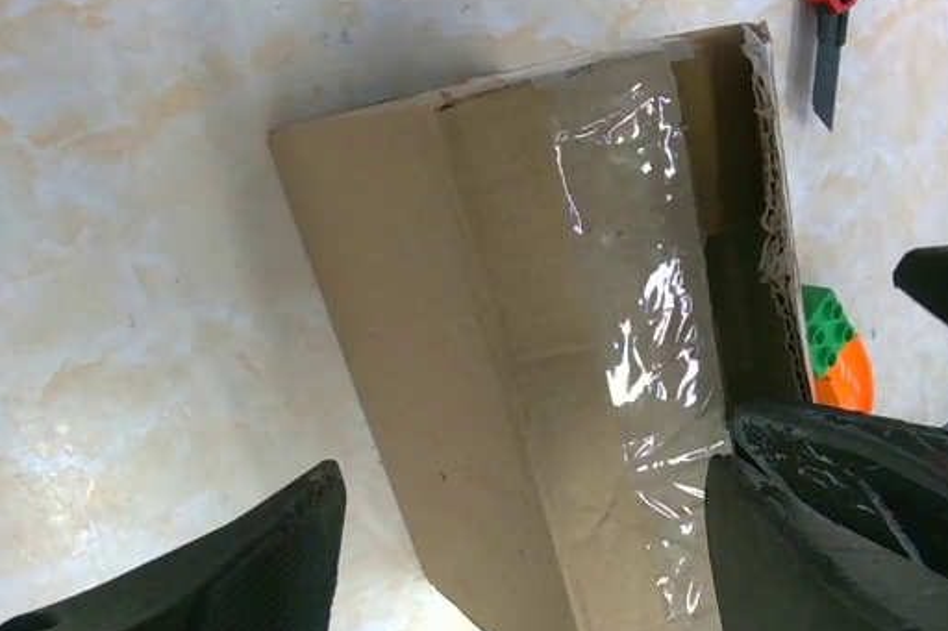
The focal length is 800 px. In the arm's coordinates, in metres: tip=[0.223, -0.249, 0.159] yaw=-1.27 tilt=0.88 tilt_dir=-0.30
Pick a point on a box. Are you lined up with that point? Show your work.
Box: pixel (541, 210)
Spot straight below the gripper: (284, 365)
Gap right in the picture ≈ 0.014 m
Gap up in the picture ≈ 0.049 m
Picture right, in the arm's axes = (cos(yaw), sin(yaw)) = (cos(-1.27), sin(-1.27)) = (0.296, -0.955)
Picture up, in the arm's axes = (-sin(yaw), cos(yaw)) = (0.955, 0.296)
Move = gap right · picture right + gap up · picture up = 0.014 · (0.296, -0.955) + 0.049 · (0.955, 0.296) = (0.051, 0.001) m
Goal = tip + move = (0.223, -0.249) + (0.051, 0.001) = (0.274, -0.248) m
Length of the move = √(0.051² + 0.001²) = 0.051 m
Lined up (within 0.02 m)? 0.051 ≥ 0.02, so no
